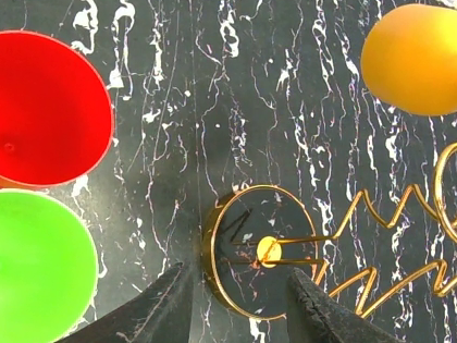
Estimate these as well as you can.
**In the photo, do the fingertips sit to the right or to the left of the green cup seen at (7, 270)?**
right

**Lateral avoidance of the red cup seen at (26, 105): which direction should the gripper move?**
right

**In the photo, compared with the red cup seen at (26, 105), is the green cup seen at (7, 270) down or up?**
down

